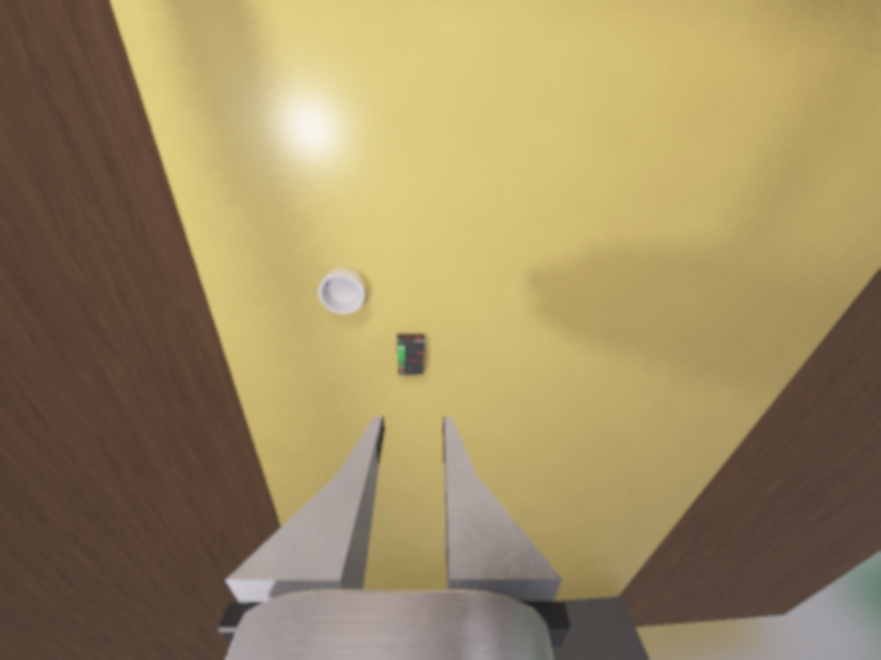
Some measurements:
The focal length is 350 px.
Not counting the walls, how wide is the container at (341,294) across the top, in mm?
Roughly 41 mm
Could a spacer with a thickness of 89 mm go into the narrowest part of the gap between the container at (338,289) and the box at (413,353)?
No
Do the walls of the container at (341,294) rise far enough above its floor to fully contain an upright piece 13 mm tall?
Yes
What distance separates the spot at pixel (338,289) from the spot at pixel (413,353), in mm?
Roughly 114 mm
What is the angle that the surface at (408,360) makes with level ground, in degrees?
Roughly 0 deg
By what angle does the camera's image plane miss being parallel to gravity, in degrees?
Roughly 57 deg
